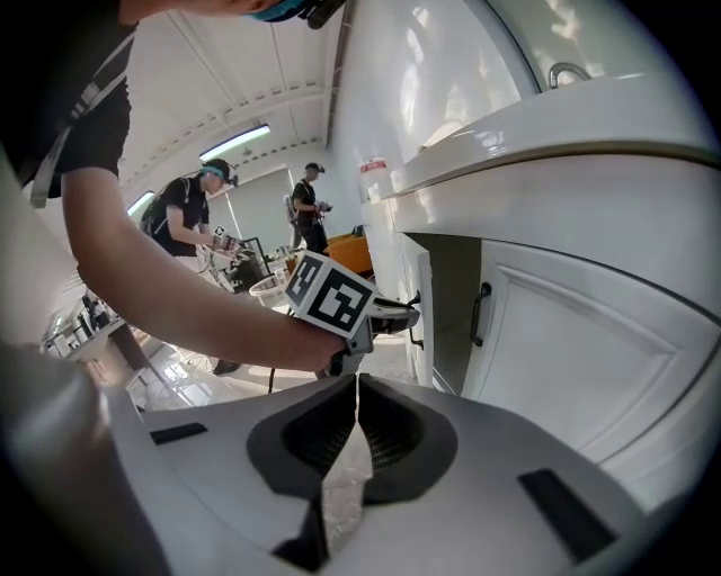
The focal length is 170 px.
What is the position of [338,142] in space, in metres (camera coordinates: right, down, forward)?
(-0.393, -2.655, 2.507)

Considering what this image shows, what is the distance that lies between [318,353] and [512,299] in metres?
0.259

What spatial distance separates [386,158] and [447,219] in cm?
125.9

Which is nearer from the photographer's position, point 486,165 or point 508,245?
point 486,165

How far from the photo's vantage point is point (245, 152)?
89.04 inches

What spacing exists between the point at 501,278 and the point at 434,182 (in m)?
0.185

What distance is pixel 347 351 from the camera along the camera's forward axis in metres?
0.196

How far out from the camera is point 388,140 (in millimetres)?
1105

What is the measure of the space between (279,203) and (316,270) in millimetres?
4607

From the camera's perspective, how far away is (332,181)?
12.036 feet

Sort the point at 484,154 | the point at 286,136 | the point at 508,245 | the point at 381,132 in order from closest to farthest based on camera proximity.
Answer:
the point at 484,154 → the point at 508,245 → the point at 381,132 → the point at 286,136

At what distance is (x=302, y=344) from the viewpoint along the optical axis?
17.1cm

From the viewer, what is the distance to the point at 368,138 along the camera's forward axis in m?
1.405

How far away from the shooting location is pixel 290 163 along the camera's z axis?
11.215 feet

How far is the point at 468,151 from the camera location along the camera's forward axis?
14.6 cm

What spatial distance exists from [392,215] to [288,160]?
14.807ft

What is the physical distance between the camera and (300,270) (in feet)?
0.617

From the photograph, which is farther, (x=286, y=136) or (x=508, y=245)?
(x=286, y=136)

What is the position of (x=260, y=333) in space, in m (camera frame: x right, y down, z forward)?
(-0.100, 0.045, 0.154)

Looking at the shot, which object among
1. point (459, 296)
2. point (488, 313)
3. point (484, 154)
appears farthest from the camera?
point (459, 296)

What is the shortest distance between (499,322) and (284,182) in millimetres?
4808

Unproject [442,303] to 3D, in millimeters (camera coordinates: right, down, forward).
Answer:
(192, 34, 376)

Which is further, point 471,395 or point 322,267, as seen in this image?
point 471,395
